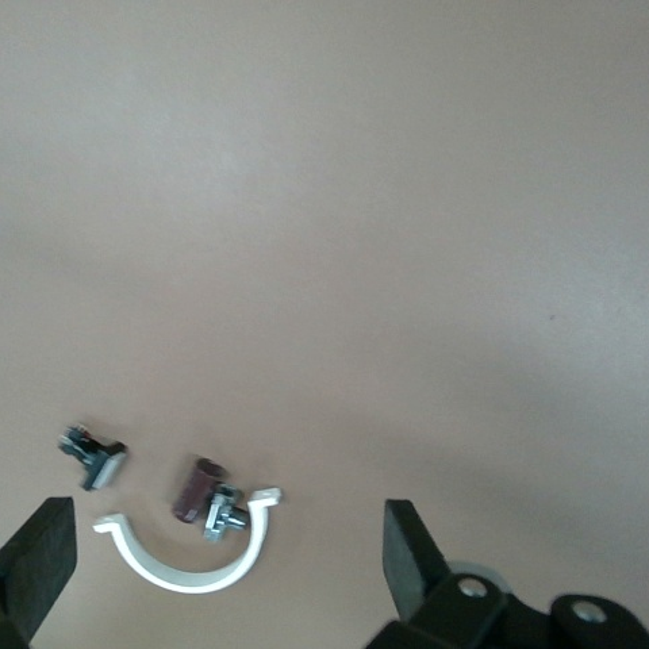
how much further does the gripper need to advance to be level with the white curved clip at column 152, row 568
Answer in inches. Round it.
Approx. 15 in.
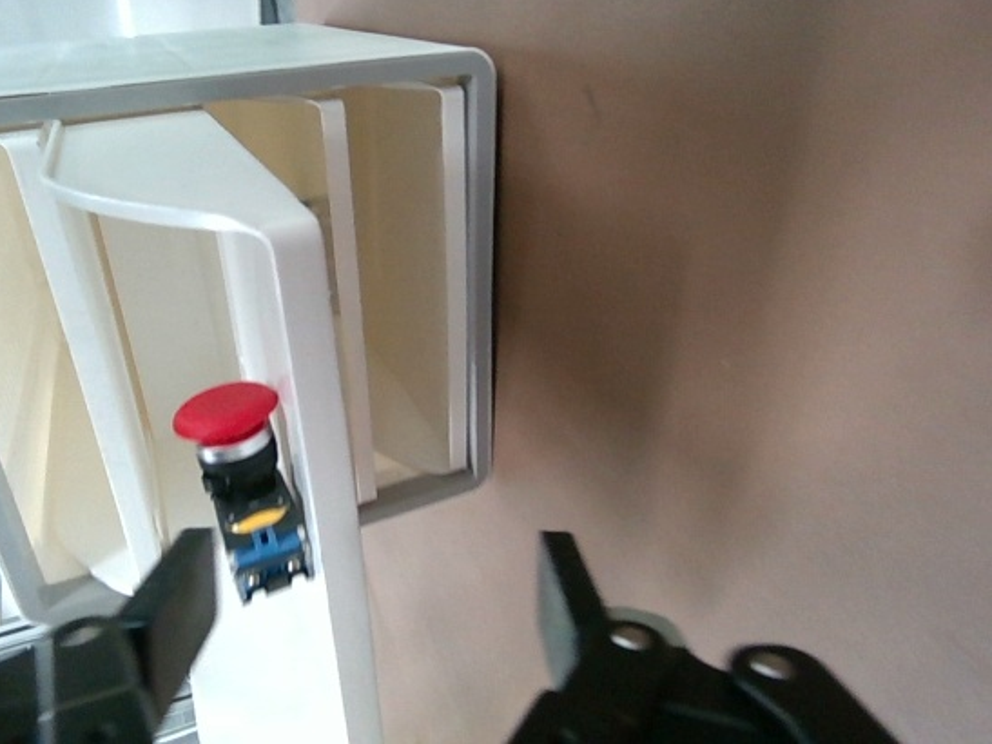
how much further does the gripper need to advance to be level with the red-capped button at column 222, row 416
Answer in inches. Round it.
Approx. 4 in.
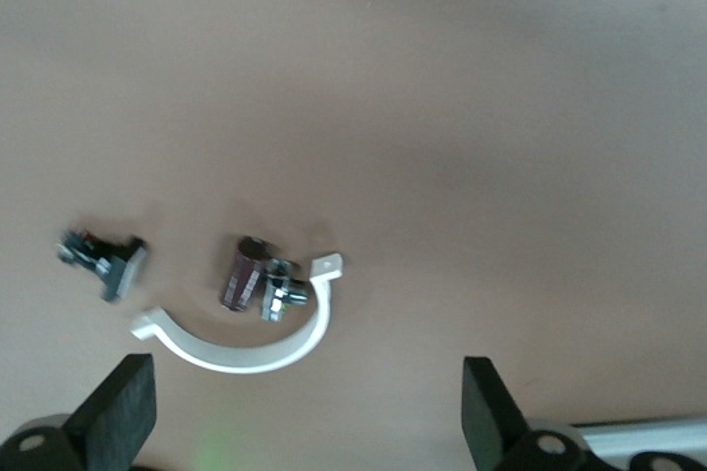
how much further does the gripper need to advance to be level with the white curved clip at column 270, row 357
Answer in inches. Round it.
Approx. 13 in.
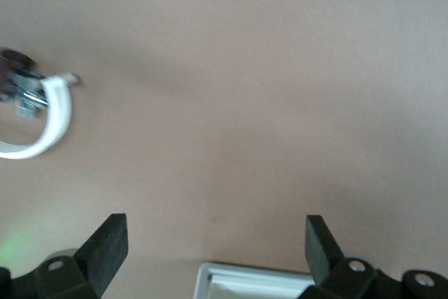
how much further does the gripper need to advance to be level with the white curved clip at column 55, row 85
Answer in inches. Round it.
Approx. 8 in.
